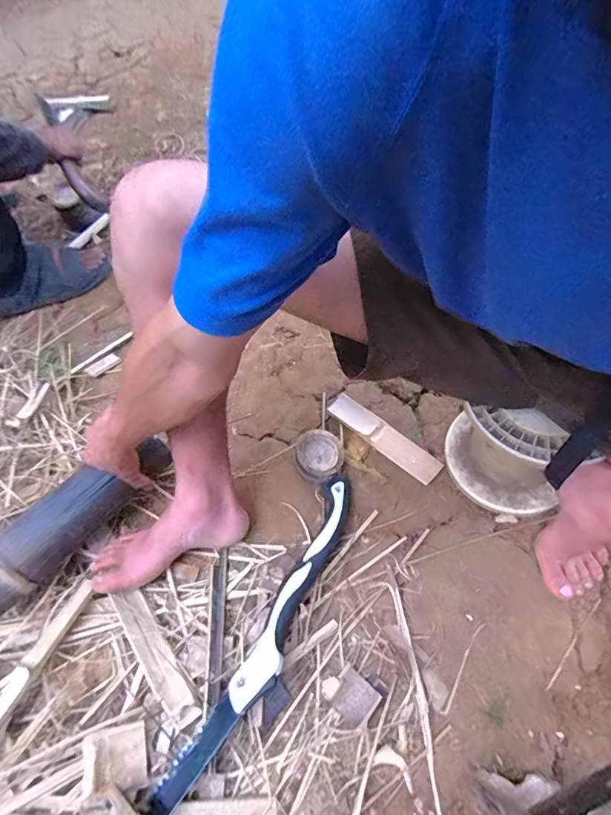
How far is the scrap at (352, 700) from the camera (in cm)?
53.9
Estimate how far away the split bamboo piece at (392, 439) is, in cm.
73.3
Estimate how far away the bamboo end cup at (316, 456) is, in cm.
71.1
